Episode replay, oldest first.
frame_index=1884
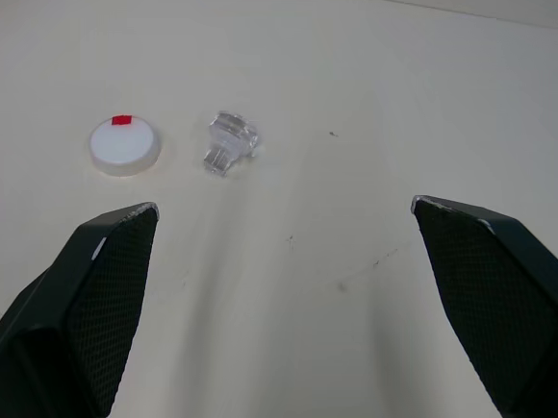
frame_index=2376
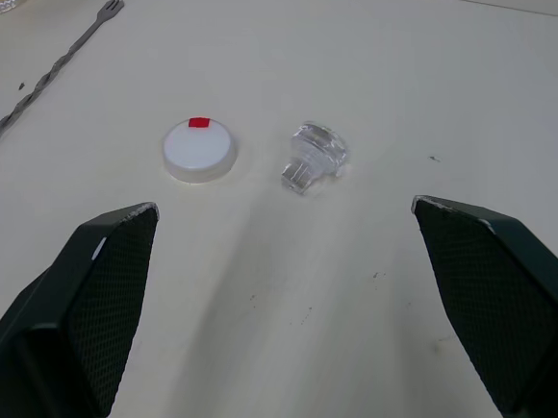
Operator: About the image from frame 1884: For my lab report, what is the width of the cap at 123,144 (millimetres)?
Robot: 41
